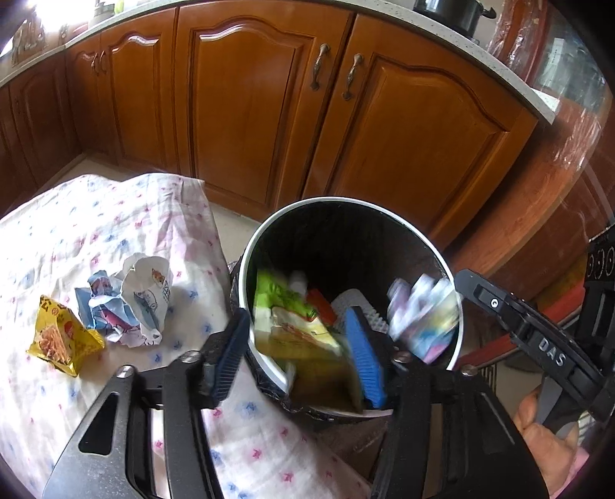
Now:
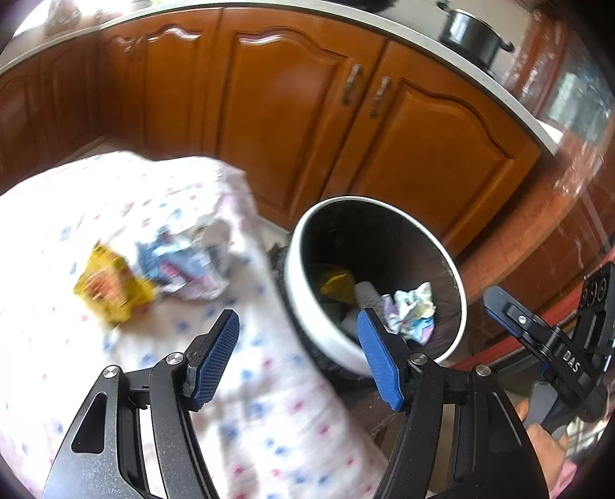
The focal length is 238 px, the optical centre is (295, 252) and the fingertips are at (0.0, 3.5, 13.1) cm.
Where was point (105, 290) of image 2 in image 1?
[54, 347]
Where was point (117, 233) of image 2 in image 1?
[71, 274]
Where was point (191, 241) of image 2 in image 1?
[122, 287]
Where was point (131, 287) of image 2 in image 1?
[80, 338]
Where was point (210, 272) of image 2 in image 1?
[143, 320]
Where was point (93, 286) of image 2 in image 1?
[44, 343]
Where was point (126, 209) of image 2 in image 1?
[77, 247]
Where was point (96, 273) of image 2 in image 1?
[45, 330]
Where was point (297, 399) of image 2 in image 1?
[257, 447]
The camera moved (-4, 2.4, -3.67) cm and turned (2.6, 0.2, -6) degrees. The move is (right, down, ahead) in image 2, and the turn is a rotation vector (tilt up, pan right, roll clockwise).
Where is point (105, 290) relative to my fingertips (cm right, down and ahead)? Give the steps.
In image 1: (54, 347)
Lens distortion: too large to triangulate
Depth: about 11.3 cm
Right of the camera: about -12.0 cm
Down from the camera: about 2.4 cm
From the fingertips = (right, down, depth) - fingertips = (-12.0, 2.4, 11.3) - (0.0, 3.5, 13.1) = (-12.0, -1.1, -1.8) cm
Between the fingers? no
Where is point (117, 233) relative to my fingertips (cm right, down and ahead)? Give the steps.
In image 1: (71, 274)
Lens distortion: too large to triangulate
Depth: about 18.0 cm
Right of the camera: about -17.1 cm
Down from the camera: about -1.8 cm
From the fingertips = (right, down, depth) - fingertips = (-17.1, -1.8, 18.0) - (0.0, 3.5, 13.1) = (-17.1, -5.3, 4.9) cm
Between the fingers? no
